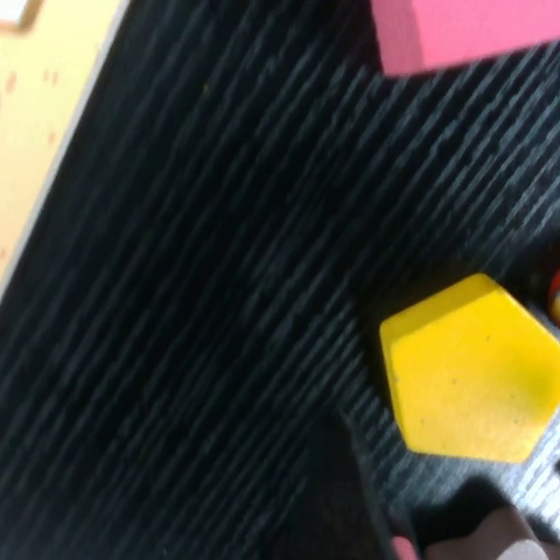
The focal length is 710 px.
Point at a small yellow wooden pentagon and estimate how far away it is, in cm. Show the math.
Pixel: (481, 378)
Edge pixels: (398, 312), (535, 443)
Size in pixels = √((535 − 398)² + (443 − 312)²) = 190 px
True size ≈ 3.6 cm
Distance = focal length × true size ÷ size in pixels = 710 × 3.6 ÷ 190 = 13.5 cm
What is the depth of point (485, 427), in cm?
13.6
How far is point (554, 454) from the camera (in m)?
0.146
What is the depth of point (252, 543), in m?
0.077
